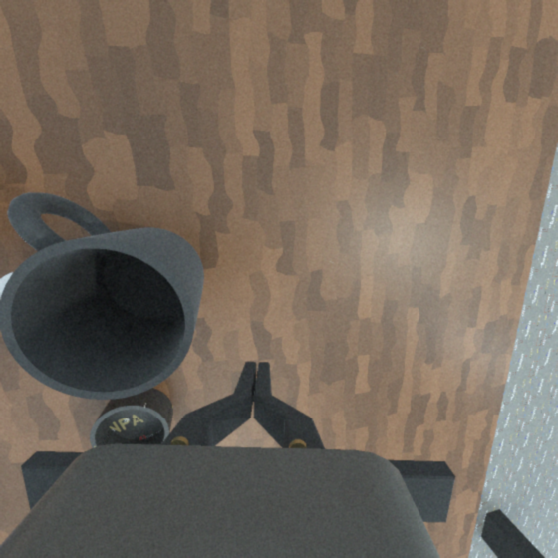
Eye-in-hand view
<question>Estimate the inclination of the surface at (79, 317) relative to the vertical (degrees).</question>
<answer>0 degrees</answer>
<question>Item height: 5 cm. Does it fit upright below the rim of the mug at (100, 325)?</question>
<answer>yes</answer>
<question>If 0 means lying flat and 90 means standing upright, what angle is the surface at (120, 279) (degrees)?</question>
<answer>0 degrees</answer>
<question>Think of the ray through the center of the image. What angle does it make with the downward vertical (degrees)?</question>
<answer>19 degrees</answer>
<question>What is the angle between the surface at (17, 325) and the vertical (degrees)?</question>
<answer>1 degree</answer>
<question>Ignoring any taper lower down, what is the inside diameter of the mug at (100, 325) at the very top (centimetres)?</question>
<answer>6 cm</answer>
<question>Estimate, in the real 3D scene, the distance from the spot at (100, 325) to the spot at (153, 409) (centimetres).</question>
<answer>8 cm</answer>
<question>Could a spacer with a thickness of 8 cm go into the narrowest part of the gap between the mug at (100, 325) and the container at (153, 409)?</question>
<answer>no</answer>
